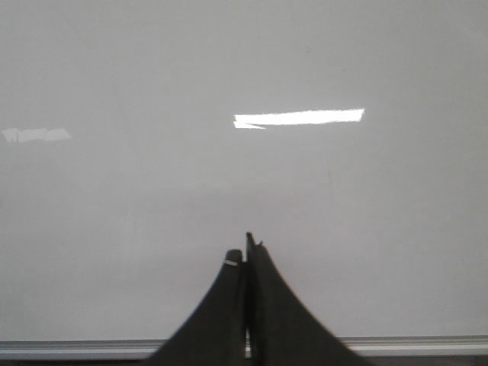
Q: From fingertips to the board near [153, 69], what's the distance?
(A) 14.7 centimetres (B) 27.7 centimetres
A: B
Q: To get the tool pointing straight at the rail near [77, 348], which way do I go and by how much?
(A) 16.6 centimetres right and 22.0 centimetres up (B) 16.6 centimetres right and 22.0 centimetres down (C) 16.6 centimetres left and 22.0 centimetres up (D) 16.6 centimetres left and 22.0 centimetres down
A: D
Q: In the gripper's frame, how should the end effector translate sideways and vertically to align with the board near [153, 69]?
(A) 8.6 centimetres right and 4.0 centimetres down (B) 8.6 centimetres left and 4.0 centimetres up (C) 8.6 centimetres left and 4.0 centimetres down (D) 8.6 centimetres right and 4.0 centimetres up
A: B
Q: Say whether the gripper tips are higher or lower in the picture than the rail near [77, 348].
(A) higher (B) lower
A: A
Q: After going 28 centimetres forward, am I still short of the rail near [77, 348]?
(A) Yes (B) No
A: B
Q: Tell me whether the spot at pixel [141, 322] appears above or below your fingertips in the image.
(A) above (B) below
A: B
